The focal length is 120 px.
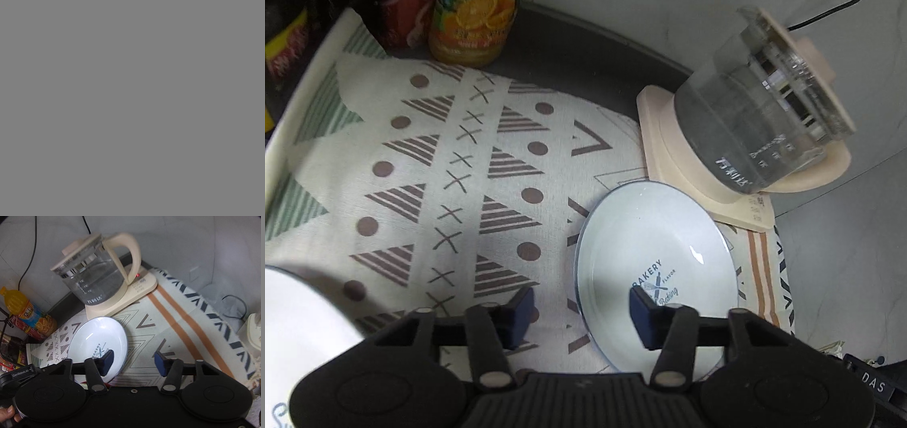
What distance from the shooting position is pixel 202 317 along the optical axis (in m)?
0.233

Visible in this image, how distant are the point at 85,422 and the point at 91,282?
25.4 cm

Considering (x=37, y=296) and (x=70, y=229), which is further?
(x=37, y=296)

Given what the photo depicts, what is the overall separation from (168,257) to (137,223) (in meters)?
0.234

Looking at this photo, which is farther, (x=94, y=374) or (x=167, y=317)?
(x=167, y=317)

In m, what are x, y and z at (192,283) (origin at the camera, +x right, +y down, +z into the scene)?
(0.394, -0.271, 0.718)

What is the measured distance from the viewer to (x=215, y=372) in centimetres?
6.7

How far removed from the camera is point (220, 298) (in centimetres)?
68.3

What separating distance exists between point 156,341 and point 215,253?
2.616 ft

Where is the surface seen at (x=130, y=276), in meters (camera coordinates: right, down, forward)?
(-0.010, -0.125, 0.306)

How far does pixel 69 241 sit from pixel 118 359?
1.274 ft

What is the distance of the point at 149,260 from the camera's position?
18.86 inches

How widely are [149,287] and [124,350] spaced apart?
171mm

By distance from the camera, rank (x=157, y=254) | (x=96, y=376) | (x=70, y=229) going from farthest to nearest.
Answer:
(x=157, y=254) > (x=70, y=229) > (x=96, y=376)

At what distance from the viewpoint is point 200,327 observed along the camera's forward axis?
0.226 metres

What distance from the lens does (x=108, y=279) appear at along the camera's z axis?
0.852ft

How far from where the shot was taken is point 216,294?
695mm

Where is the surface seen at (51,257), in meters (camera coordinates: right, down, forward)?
(-0.274, -0.222, 0.293)

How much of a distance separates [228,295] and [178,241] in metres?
0.550

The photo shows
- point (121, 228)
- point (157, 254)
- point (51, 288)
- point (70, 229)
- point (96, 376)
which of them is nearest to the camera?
point (96, 376)

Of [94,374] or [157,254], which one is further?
[157,254]

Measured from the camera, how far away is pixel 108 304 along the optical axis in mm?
306

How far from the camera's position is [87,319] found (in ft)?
1.181
